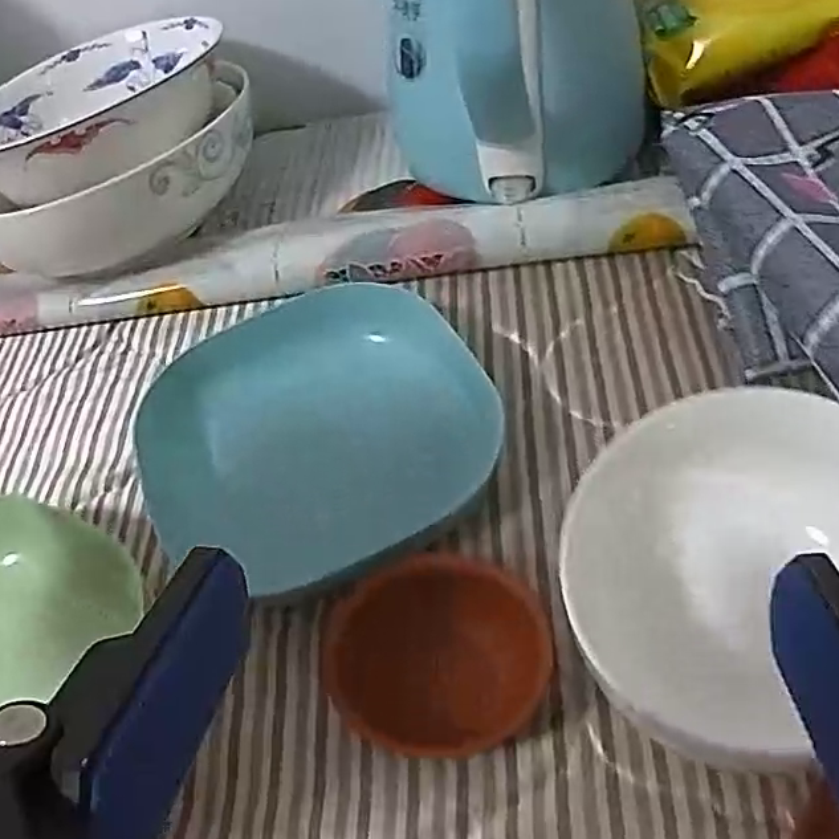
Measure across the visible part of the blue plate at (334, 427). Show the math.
True size ≈ 14.5 cm
Opposite edges: (151, 522), (475, 360)
Size in pixels = √((475 - 151)² + (522 - 360)²) = 362 px
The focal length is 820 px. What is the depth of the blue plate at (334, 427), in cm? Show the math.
Depth = focal length × true size / size in pixels = 820 × 14.5 / 362 = 32.8 cm
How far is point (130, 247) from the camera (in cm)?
39.9
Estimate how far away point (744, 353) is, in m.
0.340
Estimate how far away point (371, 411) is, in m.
0.342
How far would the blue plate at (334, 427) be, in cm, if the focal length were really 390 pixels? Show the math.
Depth = focal length × true size / size in pixels = 390 × 14.5 / 362 = 15.6 cm
